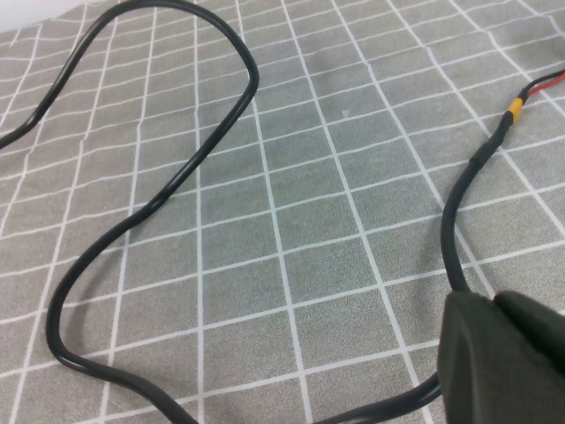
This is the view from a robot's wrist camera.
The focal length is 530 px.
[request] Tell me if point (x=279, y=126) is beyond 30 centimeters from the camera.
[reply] yep
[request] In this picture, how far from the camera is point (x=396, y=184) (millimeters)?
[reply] 342 millimeters
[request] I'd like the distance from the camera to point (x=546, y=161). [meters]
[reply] 0.322 meters
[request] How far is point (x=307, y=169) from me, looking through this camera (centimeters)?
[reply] 37.5 centimeters
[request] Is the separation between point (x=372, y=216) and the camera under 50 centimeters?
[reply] yep
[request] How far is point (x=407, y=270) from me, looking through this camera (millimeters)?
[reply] 290 millimeters
